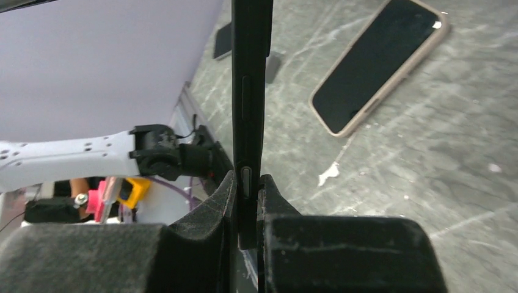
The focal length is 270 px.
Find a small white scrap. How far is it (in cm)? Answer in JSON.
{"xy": [331, 172], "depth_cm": 31.1}
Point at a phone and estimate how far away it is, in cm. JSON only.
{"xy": [223, 35], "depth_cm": 57.7}
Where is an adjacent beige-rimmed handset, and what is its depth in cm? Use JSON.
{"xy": [407, 28], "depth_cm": 25.4}
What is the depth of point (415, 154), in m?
0.242
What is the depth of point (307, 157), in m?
0.344
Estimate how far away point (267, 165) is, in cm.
40.4
